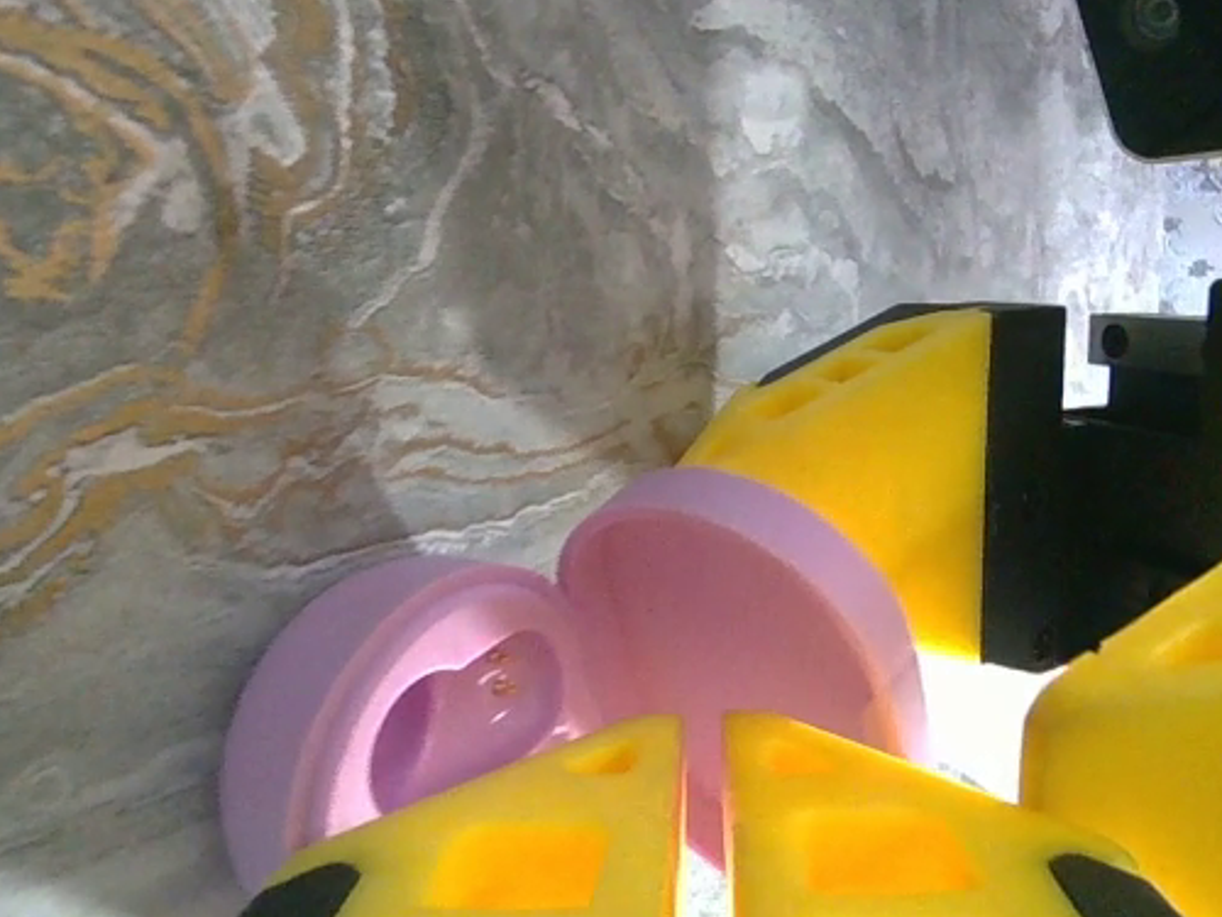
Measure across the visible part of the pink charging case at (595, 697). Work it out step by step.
Actual span: about 6.7 cm
Endpoints: (223, 823), (892, 598)
Apparent span = sqrt((892 - 223)^2 + (823 - 598)^2) = 706 px
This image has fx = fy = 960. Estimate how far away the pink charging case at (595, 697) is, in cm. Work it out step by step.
Distance from the camera = focal length * actual span / apparent span = 960 * 6.7 / 706 = 9.1 cm
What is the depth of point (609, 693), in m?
0.111
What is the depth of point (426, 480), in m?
0.108
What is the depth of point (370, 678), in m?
0.087
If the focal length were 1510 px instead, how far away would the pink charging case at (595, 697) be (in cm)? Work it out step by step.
Distance from the camera = focal length * actual span / apparent span = 1510 * 6.7 / 706 = 14.3 cm
